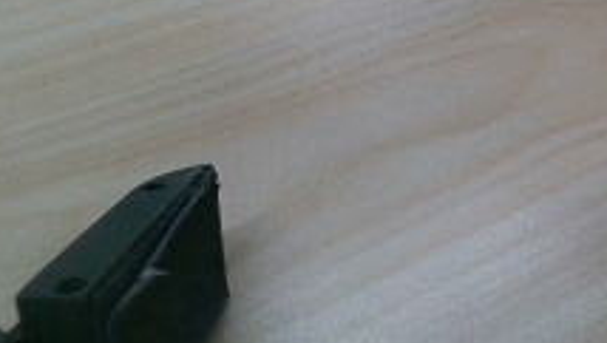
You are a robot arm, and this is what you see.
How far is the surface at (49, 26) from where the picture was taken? 13.9 centimetres
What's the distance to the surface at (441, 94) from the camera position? 12.3 centimetres
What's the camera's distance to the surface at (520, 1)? 13.4 centimetres
